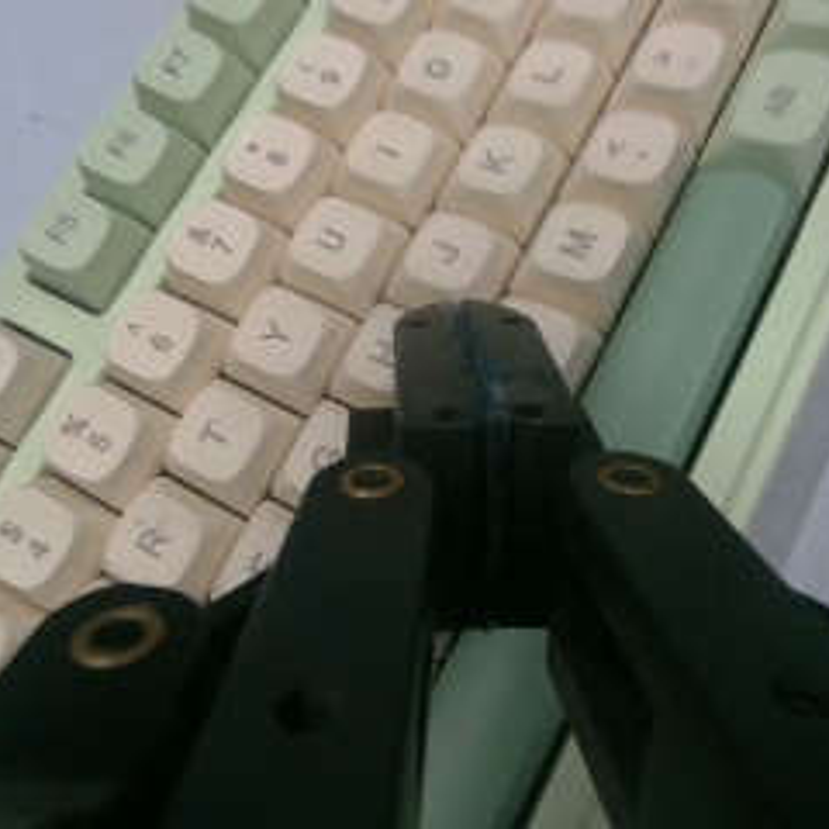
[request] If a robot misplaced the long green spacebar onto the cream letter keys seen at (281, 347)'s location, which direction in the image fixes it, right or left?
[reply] right
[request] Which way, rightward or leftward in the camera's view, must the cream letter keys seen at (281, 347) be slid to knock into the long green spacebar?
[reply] rightward
